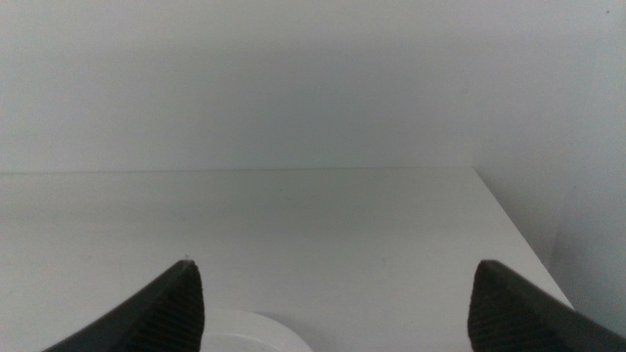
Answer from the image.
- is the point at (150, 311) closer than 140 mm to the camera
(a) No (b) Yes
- b
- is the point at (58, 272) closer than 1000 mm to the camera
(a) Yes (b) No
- a
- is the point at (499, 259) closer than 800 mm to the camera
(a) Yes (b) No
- a
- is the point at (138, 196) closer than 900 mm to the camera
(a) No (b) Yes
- b
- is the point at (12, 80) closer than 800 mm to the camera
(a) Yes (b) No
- a
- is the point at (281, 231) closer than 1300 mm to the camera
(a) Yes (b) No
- a
